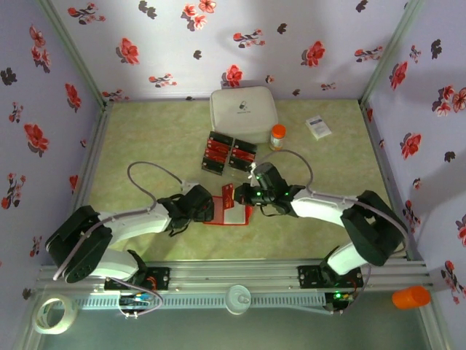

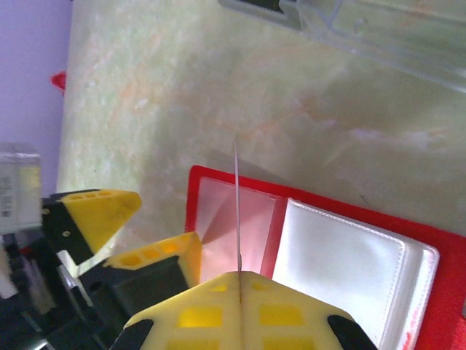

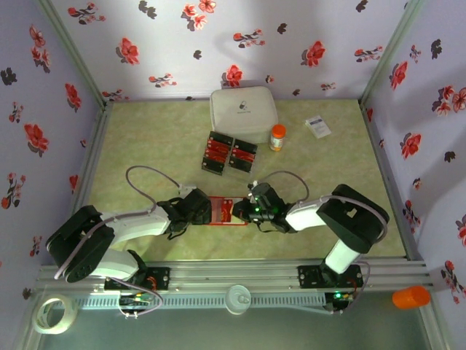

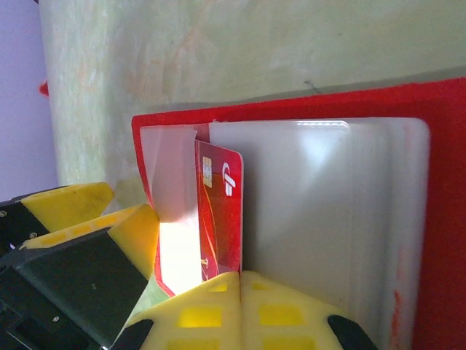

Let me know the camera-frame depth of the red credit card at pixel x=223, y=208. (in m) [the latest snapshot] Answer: 0.107 m
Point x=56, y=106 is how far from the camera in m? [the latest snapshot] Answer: 0.436 m
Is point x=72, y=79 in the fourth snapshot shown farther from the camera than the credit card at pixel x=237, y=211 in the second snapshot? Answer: yep
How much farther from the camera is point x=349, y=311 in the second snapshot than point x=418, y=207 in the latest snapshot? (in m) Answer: 0.076 m
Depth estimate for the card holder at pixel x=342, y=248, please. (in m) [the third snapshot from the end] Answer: 0.142 m
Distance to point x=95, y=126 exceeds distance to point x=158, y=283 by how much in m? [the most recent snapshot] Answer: 0.087 m
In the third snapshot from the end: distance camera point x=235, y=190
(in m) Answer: 0.197 m
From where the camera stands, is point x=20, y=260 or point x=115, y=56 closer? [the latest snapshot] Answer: point x=20, y=260
